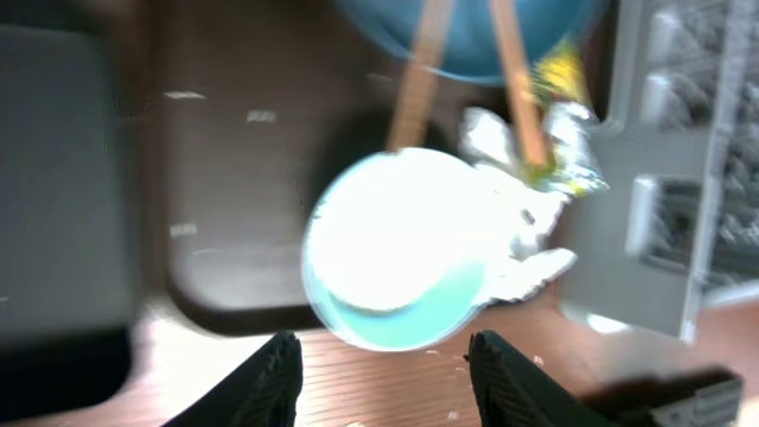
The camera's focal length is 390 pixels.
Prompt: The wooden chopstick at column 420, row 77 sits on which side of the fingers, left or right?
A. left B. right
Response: B. right

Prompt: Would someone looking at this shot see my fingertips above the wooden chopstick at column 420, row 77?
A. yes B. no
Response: B. no

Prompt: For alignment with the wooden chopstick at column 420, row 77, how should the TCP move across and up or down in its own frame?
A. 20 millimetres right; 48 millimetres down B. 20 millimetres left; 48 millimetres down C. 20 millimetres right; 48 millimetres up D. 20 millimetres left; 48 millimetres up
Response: C. 20 millimetres right; 48 millimetres up

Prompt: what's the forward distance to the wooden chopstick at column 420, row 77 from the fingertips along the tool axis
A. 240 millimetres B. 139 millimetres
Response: B. 139 millimetres

